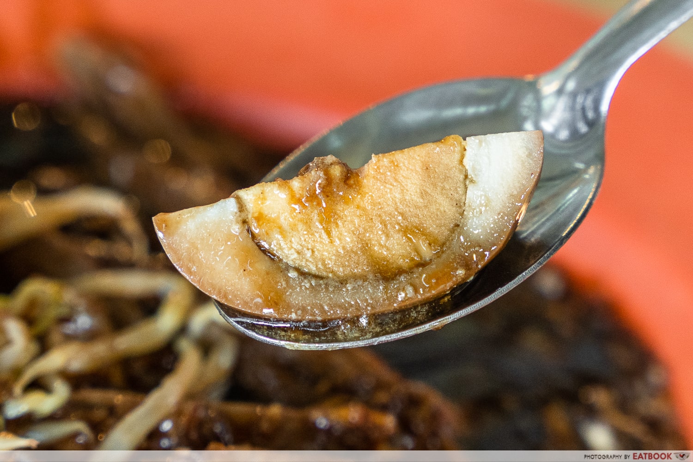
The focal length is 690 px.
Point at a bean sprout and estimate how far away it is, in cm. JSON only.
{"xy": [125, 337], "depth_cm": 10.6}
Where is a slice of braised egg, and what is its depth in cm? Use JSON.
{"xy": [359, 230], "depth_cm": 7.4}
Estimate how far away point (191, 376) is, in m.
0.10
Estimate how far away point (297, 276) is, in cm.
7.5
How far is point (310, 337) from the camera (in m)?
0.07
